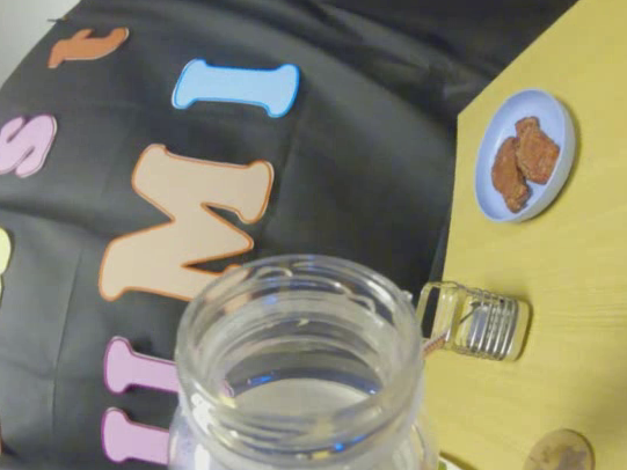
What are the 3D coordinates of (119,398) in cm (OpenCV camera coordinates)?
(-39.9, 36.1, 63.0)

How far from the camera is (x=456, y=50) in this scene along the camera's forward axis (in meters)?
0.885

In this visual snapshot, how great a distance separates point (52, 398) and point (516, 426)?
87.4 centimetres

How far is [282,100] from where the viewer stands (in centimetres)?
84.0

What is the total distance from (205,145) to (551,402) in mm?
809

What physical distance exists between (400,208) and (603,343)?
544 millimetres

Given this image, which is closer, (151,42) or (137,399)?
(137,399)

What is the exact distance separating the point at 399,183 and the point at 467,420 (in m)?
0.541

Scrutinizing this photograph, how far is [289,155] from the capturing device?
2.590 ft

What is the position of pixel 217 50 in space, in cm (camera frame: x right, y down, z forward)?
(-25.7, -61.1, 92.6)

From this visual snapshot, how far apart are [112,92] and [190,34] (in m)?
0.306

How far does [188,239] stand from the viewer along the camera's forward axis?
2.395 feet

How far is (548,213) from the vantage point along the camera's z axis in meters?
0.359

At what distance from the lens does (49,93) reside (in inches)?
35.89

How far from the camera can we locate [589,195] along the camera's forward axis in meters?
0.298

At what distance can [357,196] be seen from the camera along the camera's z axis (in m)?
0.756

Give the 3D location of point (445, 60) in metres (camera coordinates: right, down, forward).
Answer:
(0.336, -0.546, 0.863)

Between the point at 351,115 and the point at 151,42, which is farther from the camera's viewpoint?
the point at 151,42

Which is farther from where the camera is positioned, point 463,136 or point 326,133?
point 326,133

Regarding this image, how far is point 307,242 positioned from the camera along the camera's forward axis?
72.9cm

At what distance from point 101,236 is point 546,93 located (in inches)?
33.05
